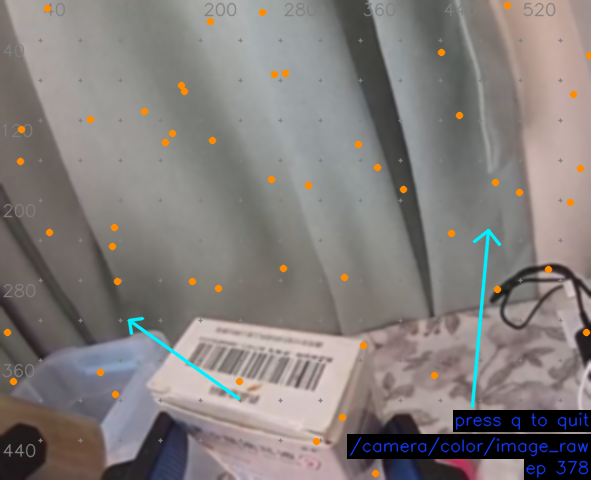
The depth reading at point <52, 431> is 16.4 cm.
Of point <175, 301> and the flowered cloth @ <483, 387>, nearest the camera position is the flowered cloth @ <483, 387>.
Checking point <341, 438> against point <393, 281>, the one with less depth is point <341, 438>.
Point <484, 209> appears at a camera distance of 44.2 cm.
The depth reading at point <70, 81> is 41.7 cm.
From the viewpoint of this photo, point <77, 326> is 60.8 cm away.
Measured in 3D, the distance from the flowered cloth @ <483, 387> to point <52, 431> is 37.9 cm.
